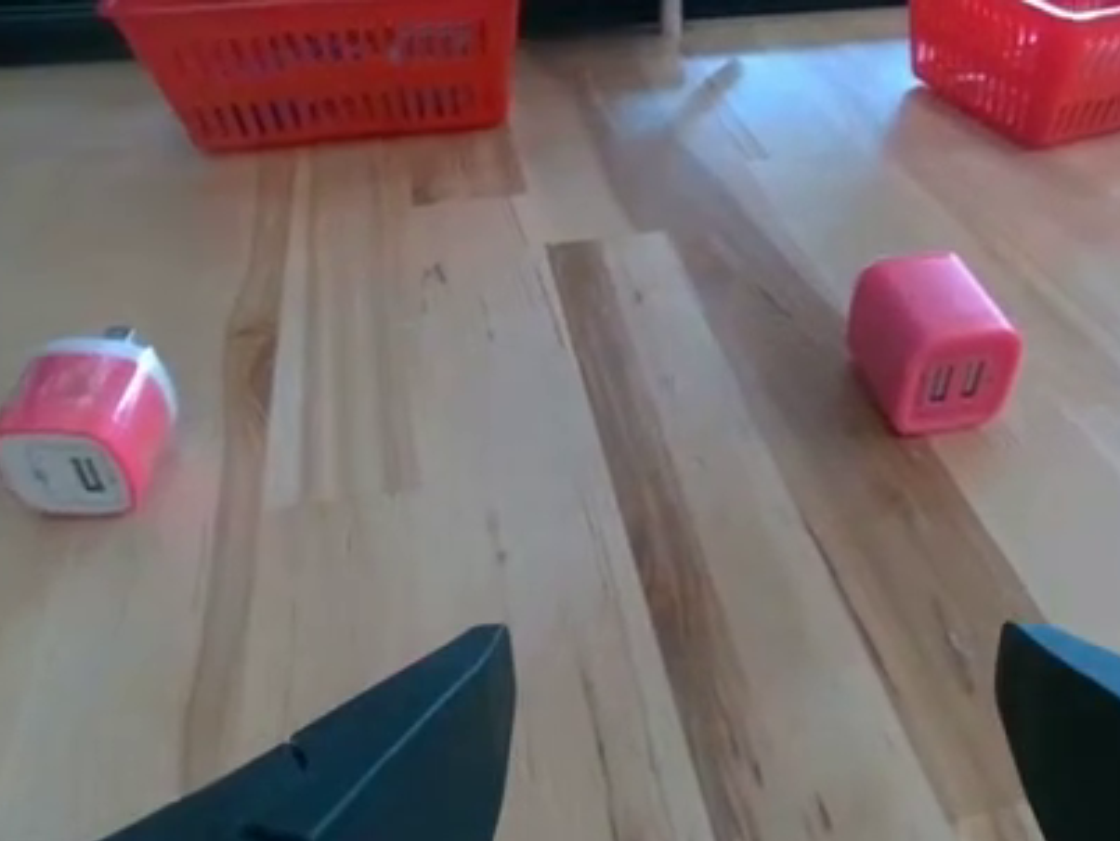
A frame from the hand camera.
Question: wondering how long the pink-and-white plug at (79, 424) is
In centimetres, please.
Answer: About 4.9 cm.

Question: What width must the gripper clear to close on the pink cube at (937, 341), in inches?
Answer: About 1.9 in.

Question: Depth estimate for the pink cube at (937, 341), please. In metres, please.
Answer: About 0.229 m.

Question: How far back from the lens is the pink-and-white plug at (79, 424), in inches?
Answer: About 8.1 in.

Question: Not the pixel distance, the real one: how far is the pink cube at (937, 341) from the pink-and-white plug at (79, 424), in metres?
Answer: About 0.205 m.

